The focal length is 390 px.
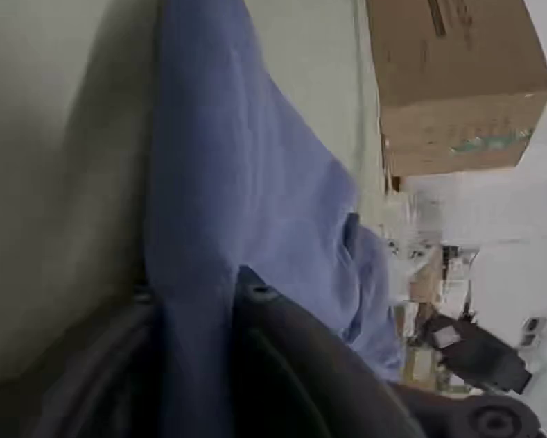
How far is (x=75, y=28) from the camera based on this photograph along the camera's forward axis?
81mm

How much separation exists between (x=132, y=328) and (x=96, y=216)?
0.031m

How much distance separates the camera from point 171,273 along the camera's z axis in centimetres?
10.4

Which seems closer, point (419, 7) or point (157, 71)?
point (157, 71)

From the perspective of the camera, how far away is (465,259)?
9.454ft

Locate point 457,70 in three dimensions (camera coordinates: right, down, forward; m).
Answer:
(0.504, -0.357, 0.940)

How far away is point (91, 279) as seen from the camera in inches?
3.68

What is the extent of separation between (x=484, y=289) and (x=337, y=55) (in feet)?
9.776

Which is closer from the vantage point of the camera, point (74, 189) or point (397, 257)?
point (74, 189)

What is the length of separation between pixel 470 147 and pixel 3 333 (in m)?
1.319

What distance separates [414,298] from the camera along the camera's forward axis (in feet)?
6.081

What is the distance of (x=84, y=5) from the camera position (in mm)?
83

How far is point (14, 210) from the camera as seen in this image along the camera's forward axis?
0.071 m

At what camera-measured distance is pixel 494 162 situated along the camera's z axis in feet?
4.166

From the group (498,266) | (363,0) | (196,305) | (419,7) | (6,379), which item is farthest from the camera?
(498,266)

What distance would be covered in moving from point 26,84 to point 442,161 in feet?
4.543

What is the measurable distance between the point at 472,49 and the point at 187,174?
1090 millimetres

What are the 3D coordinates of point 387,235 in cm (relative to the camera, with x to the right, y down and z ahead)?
(30.8, 5.4, 105.9)

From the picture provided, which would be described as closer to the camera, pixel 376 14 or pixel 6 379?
pixel 6 379

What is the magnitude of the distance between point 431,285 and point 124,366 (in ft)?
6.541

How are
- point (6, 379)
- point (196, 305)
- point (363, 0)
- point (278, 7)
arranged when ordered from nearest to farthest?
point (6, 379) < point (196, 305) < point (278, 7) < point (363, 0)

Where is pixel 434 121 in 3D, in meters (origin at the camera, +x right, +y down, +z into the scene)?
(0.458, -0.245, 1.040)

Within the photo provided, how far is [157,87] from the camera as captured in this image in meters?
0.110
